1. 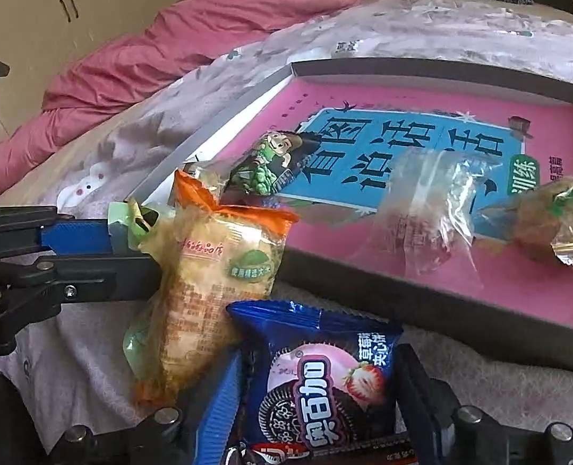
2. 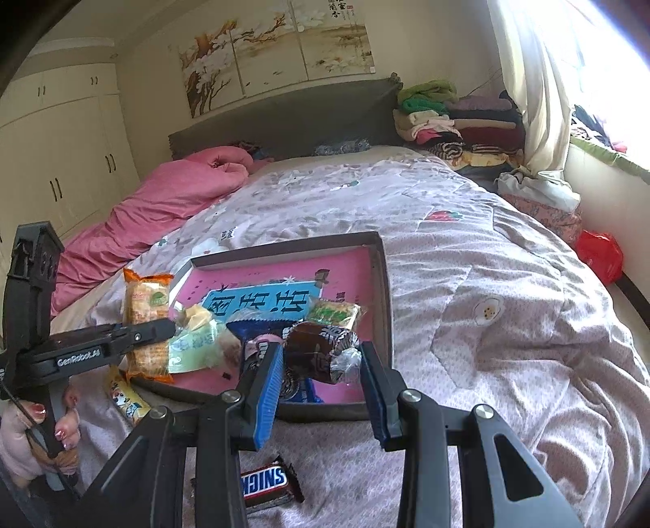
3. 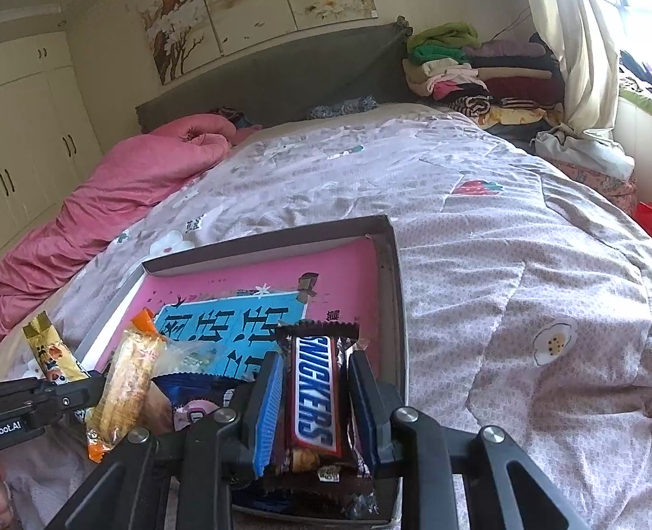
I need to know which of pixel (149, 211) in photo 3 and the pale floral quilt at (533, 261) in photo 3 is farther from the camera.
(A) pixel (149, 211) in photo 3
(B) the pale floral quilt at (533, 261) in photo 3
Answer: A
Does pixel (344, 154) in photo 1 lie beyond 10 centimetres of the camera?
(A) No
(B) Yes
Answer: B
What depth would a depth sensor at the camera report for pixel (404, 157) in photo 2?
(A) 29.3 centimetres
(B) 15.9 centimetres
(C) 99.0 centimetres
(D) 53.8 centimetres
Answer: C
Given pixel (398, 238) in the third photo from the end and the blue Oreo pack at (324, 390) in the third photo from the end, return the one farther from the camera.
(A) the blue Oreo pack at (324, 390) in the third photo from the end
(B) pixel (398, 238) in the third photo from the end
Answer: B
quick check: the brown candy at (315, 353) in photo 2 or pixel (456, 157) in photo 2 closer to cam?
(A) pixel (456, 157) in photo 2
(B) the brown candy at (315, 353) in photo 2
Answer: B
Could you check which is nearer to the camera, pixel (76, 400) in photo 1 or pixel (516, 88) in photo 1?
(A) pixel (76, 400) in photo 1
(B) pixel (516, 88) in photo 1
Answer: A
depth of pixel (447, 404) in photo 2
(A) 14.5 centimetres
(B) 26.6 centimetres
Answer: A
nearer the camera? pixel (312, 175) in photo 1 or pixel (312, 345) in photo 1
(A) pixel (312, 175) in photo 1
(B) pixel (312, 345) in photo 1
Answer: B
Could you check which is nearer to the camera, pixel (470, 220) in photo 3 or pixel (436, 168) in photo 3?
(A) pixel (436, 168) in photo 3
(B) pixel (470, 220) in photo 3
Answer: B
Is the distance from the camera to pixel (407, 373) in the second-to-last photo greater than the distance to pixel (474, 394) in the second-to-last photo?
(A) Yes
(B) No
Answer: A
